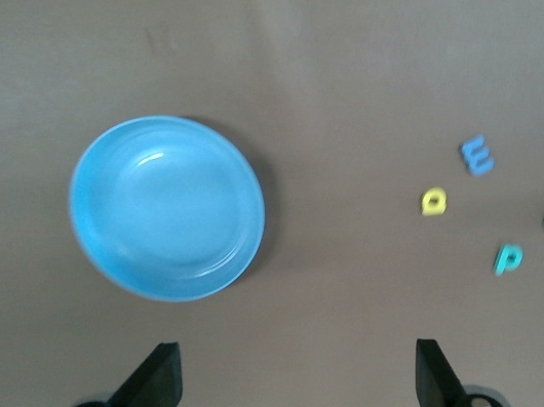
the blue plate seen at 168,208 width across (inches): 7.8
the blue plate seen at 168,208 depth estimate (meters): 0.427
